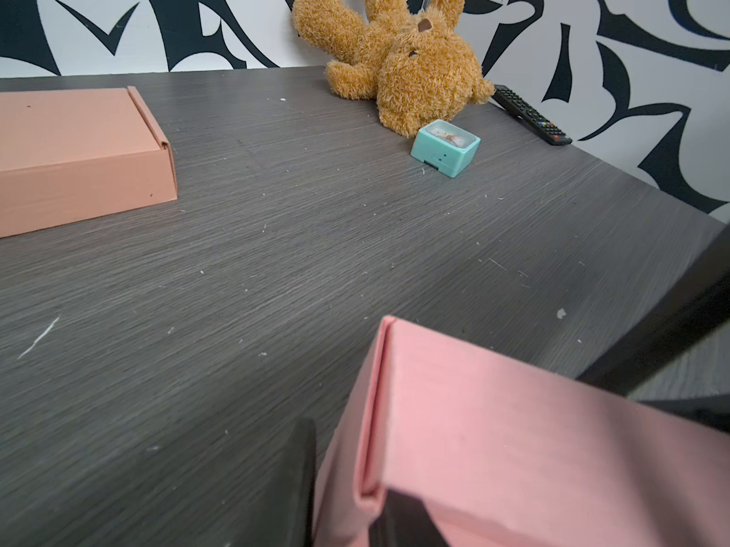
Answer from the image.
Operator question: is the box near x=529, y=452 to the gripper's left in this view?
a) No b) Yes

a

